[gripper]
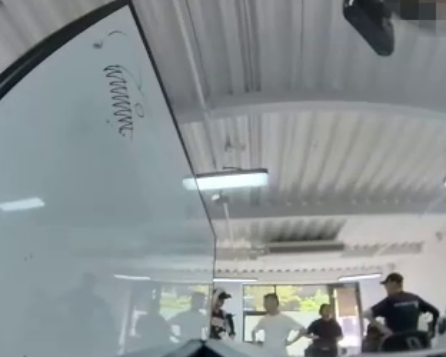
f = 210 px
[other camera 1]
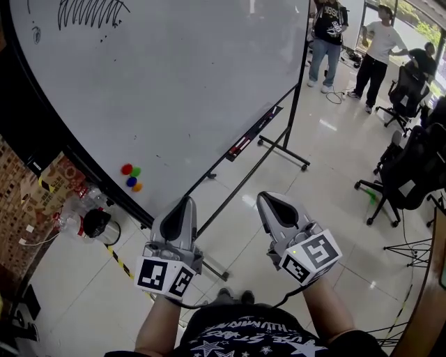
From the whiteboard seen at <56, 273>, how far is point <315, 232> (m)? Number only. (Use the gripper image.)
3.54

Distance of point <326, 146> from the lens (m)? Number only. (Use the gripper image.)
2.07

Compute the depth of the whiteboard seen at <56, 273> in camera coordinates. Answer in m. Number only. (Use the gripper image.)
0.16

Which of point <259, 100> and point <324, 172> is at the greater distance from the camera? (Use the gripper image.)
point <324, 172>

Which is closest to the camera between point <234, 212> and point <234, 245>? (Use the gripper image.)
point <234, 212>

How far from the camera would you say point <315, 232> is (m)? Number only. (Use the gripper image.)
3.23

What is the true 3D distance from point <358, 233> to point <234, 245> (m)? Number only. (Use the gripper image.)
2.03

